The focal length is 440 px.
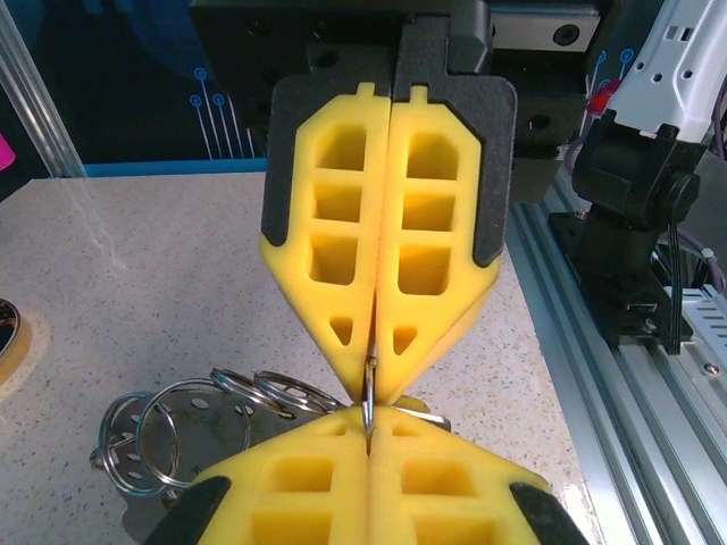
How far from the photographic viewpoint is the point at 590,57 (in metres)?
0.114

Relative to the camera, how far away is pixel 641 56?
33.0 centimetres

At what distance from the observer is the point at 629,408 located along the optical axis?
320 mm

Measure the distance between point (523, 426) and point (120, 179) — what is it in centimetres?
65.7

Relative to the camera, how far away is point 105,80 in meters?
0.669

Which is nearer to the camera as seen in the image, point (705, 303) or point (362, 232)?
point (362, 232)

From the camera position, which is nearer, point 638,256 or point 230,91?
point 230,91

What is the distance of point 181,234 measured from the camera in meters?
0.542

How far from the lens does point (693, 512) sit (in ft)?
0.866

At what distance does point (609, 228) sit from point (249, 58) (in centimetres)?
37.4

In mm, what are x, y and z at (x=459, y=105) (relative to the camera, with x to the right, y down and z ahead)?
(20, -35, 92)

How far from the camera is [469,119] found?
9.1 cm

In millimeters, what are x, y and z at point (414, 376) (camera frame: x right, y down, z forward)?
(11, 22, 92)

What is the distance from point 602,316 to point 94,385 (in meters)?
0.435

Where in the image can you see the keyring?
(368, 394)

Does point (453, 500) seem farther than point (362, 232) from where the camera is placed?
No

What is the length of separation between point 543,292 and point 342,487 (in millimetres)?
402

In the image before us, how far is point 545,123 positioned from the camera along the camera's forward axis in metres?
0.128
